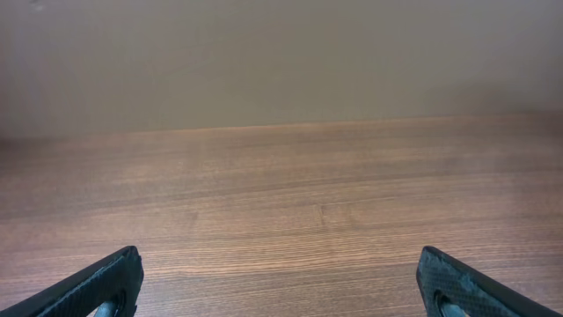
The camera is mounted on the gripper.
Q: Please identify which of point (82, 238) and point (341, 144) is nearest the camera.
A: Point (82, 238).
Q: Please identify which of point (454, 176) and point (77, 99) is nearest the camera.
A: Point (454, 176).
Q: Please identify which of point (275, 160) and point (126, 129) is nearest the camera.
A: Point (275, 160).
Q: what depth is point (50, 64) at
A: 0.525 meters.
